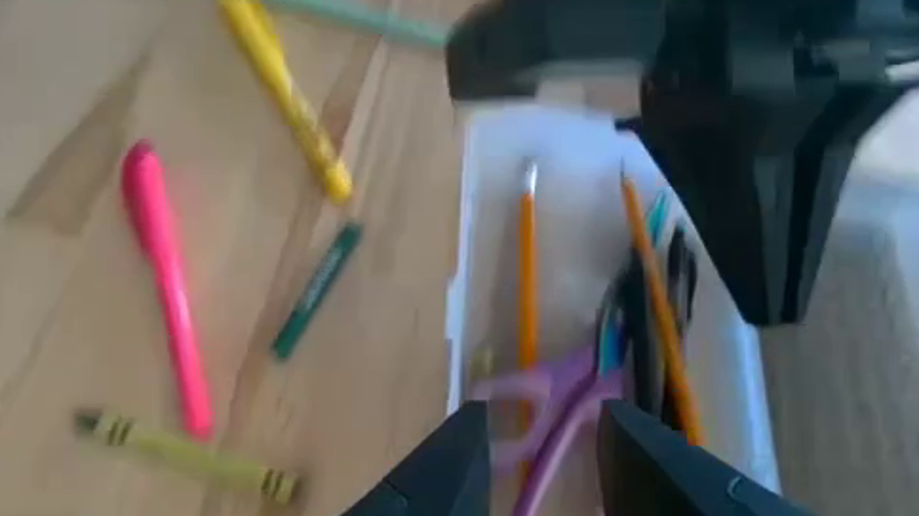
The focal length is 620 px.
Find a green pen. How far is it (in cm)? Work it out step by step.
Location: (341, 250)
Edge pixels: (276, 355), (356, 223)
Size in the image = sqrt((356 - 276)^2 + (355 - 223)^2) = 154 px
Real size: about 7.1 cm
Distance from the camera = focal length * real size / size in the image = 620 * 7.1 / 154 = 28.6 cm
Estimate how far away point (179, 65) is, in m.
0.31
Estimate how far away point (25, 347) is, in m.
0.24
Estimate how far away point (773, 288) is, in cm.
18.0
